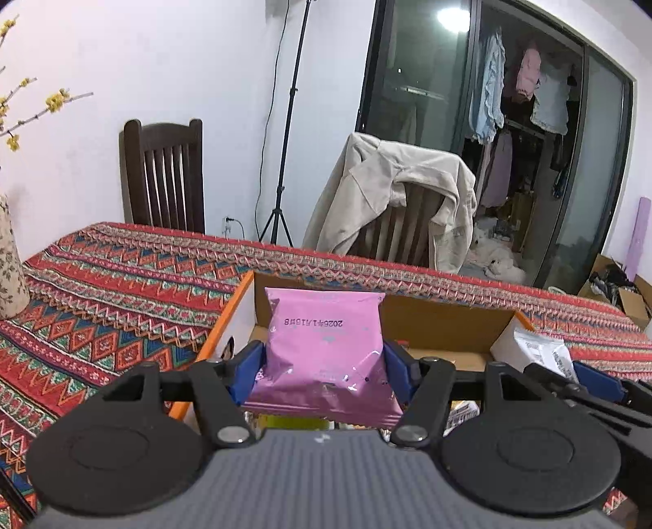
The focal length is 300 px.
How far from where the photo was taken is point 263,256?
52.9cm

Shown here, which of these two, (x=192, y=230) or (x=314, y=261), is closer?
(x=314, y=261)

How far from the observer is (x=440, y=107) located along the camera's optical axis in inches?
66.89

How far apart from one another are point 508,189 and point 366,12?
2.625 meters

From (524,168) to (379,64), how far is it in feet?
8.751

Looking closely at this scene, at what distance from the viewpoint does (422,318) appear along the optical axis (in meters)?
0.337

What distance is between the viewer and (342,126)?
1645mm

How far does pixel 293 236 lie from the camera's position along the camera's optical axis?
1.857 m

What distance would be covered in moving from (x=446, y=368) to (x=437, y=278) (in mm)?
488

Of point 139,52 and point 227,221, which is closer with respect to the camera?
point 139,52

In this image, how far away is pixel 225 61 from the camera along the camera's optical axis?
969 millimetres

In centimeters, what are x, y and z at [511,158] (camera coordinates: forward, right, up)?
(279.6, 211.5, 127.4)

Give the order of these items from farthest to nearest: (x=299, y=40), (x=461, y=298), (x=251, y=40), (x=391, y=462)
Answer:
(x=299, y=40) > (x=251, y=40) > (x=461, y=298) > (x=391, y=462)

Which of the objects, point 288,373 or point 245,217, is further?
point 245,217

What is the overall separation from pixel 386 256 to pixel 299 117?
0.970 metres

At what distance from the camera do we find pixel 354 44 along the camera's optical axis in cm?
142.5

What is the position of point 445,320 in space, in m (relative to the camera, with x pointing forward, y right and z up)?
(0.337, 0.144, -0.058)

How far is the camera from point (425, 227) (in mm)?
1099

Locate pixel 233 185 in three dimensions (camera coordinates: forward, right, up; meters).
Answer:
(1.392, -0.438, 0.412)

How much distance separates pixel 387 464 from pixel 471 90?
2.194 meters

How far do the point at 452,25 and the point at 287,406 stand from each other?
2314 millimetres

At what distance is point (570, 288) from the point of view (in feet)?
6.971

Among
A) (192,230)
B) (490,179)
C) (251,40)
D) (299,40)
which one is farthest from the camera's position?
(490,179)
